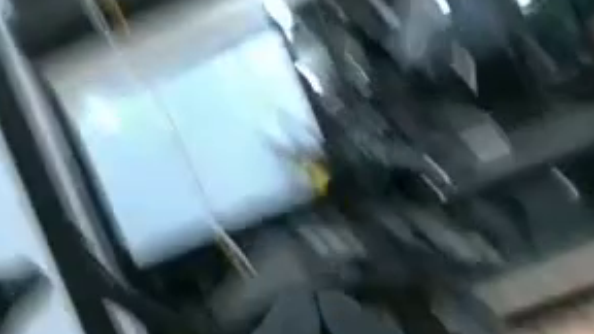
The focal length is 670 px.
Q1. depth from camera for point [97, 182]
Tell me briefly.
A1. Close to 337 cm.

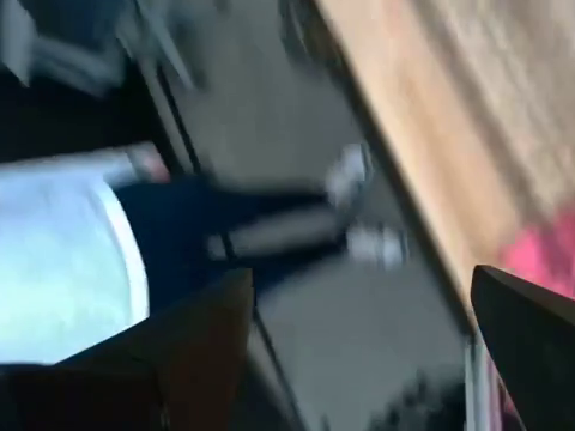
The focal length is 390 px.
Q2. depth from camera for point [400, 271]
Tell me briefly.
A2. Close to 126 cm.

